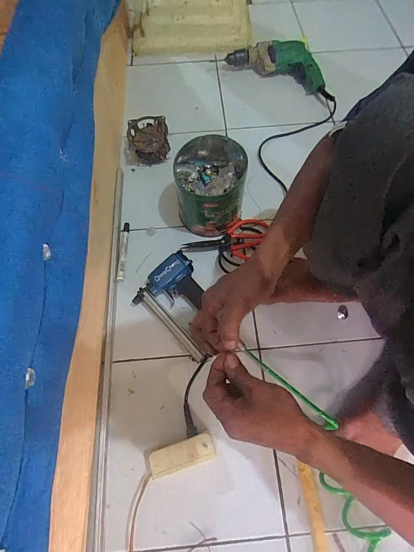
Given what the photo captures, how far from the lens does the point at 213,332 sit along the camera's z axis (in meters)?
0.379

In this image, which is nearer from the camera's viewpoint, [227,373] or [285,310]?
[227,373]

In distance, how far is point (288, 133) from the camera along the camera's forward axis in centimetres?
78.3

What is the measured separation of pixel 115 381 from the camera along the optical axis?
572 mm

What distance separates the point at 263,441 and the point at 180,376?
27.5 cm

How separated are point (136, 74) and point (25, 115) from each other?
662mm

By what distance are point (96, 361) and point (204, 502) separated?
0.992ft

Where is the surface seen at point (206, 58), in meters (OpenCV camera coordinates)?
(-0.002, -0.652, 0.899)

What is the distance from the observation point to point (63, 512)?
416mm

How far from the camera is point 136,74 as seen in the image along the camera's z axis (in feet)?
2.956

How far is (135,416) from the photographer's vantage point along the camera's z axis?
550 mm

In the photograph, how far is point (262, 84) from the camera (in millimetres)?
848

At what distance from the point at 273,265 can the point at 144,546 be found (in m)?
0.488

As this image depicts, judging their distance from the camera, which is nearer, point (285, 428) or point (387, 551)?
point (285, 428)

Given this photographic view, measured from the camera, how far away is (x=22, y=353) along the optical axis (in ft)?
1.049

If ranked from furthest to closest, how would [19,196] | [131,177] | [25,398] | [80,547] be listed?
[131,177]
[80,547]
[19,196]
[25,398]

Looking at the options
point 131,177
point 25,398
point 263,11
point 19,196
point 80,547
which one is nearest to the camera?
point 25,398

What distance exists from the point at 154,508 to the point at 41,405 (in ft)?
1.014

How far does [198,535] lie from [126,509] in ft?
0.409

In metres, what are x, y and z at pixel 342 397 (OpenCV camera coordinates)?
(0.247, 0.223, 0.548)

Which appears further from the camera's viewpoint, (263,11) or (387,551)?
(263,11)

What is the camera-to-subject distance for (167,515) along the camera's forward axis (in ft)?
1.606

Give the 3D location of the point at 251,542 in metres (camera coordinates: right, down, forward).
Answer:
(0.071, 0.425, 0.479)
